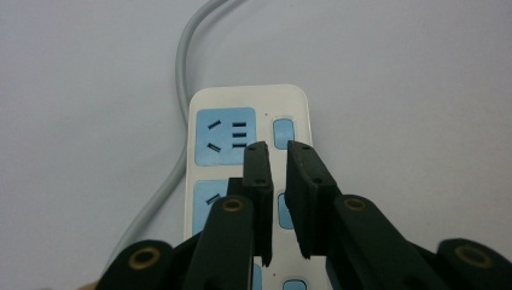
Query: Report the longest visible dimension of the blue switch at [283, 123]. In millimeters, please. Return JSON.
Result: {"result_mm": 18}
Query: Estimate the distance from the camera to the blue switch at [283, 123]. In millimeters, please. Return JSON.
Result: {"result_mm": 151}
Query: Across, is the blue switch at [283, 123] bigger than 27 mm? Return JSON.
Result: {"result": false}
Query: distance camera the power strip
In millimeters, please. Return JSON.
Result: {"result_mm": 152}
